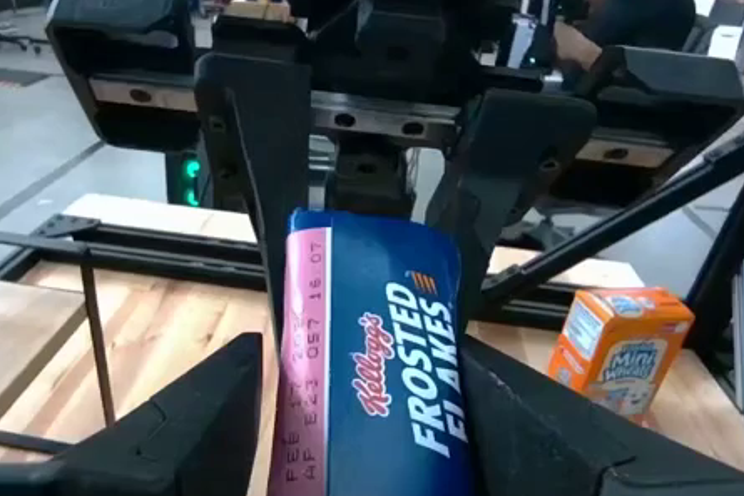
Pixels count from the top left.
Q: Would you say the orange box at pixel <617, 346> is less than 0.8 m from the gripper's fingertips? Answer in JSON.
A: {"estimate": true}
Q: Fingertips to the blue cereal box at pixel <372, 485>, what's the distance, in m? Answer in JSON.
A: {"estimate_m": 0.030}
